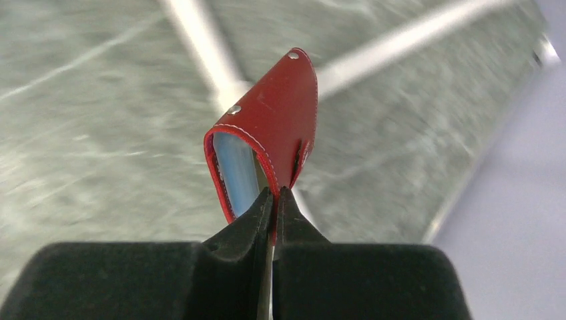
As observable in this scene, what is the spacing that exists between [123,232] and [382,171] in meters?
0.274

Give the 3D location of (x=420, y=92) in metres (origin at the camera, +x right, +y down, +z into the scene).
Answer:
(0.157, -0.079, 0.344)

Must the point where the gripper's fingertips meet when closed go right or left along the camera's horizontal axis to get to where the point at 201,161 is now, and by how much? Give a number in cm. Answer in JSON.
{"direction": "left", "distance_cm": 7.3}

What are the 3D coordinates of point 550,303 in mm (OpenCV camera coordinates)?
(272, 149, 297)

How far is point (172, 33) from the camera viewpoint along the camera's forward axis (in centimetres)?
24.1

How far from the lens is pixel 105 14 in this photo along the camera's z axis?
22.2 centimetres

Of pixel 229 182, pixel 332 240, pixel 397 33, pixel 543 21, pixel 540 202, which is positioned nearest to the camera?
pixel 229 182

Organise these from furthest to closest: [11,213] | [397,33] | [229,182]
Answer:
[397,33]
[11,213]
[229,182]

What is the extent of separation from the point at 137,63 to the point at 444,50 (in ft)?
1.104

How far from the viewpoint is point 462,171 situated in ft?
1.278

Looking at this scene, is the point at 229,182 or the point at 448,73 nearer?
the point at 229,182

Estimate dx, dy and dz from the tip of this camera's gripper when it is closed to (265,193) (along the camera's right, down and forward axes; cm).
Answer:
(-0.5, -0.3, -1.6)

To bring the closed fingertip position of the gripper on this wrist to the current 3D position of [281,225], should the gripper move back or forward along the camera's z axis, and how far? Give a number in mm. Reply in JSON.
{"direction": "back", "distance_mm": 55}

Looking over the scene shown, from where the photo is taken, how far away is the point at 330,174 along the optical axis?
1.038 feet

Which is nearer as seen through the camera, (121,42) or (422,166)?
(121,42)

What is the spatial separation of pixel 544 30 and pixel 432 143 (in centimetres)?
25.0

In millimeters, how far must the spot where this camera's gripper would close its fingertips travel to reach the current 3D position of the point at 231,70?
133

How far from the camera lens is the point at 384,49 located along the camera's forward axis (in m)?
0.289

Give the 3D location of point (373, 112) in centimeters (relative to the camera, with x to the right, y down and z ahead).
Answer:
(9.6, -5.2, 32.5)

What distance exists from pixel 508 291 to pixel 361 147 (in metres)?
0.239

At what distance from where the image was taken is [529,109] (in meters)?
0.431

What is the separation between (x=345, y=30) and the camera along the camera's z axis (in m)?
0.297

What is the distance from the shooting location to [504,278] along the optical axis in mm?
340

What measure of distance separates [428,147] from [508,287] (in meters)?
0.184

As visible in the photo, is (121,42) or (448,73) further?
(448,73)

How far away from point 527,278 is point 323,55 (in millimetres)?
337

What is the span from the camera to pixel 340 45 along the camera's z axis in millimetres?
297
